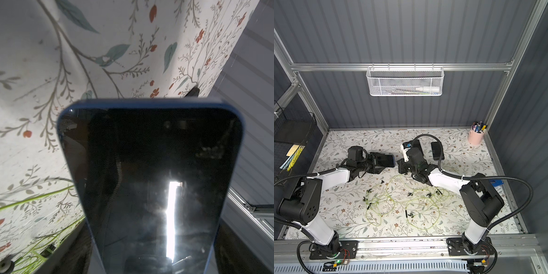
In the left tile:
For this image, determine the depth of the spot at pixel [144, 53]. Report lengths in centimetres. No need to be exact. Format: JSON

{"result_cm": 13}

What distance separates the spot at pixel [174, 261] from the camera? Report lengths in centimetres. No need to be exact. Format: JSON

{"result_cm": 10}

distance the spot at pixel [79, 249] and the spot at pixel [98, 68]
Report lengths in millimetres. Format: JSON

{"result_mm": 101}

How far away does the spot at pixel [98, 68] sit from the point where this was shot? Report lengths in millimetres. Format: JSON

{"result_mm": 112}

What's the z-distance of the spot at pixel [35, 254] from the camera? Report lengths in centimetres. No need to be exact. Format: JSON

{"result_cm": 29}

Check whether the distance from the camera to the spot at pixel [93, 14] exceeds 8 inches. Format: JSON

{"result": false}

